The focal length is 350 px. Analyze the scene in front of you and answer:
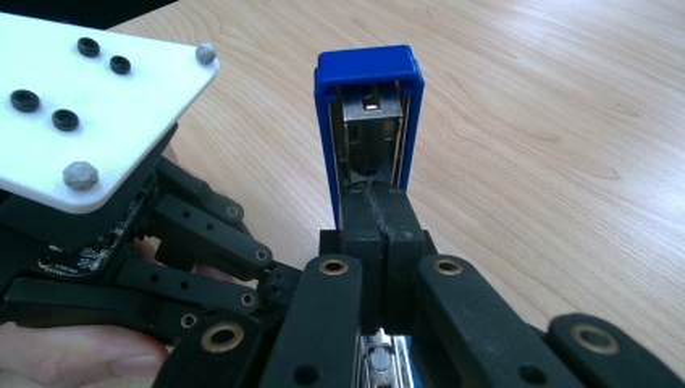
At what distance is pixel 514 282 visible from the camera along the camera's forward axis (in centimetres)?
18.6

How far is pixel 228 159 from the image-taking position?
0.246 meters

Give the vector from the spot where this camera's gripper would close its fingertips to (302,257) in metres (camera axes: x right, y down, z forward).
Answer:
(-0.031, 0.030, 0.088)

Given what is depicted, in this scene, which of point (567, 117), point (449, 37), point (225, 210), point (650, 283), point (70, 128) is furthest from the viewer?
point (449, 37)

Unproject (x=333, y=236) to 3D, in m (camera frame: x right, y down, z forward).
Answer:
(-0.002, 0.011, 0.090)

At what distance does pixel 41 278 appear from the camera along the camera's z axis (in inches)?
3.93

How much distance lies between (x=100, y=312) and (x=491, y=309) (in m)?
0.109

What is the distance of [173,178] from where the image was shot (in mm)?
134

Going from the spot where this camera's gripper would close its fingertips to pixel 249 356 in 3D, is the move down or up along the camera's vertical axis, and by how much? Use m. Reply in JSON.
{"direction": "down", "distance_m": 0.018}

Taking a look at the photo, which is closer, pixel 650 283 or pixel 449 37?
pixel 650 283

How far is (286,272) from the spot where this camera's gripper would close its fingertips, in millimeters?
54

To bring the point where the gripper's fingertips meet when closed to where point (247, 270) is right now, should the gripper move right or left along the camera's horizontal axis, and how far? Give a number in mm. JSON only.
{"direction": "left", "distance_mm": 48}

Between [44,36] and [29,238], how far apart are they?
5.7 centimetres

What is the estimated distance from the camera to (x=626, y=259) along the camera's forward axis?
190 millimetres

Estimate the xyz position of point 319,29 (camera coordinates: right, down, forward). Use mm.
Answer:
(-21, -155, 332)

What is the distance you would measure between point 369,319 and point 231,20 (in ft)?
1.164

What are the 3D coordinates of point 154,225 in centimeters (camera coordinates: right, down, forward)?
(-7.1, 1.2, 13.2)

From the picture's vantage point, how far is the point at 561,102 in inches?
10.28

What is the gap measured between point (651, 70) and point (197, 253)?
1.159 ft

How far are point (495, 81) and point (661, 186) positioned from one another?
130mm

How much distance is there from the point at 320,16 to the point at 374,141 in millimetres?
297

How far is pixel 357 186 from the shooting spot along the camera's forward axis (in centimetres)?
10.3

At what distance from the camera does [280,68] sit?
301mm

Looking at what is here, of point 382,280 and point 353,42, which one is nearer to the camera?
point 382,280

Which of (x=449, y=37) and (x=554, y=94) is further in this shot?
(x=449, y=37)

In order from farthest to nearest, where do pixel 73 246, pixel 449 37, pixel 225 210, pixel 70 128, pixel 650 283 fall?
1. pixel 449 37
2. pixel 650 283
3. pixel 225 210
4. pixel 73 246
5. pixel 70 128

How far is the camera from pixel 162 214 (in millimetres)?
130
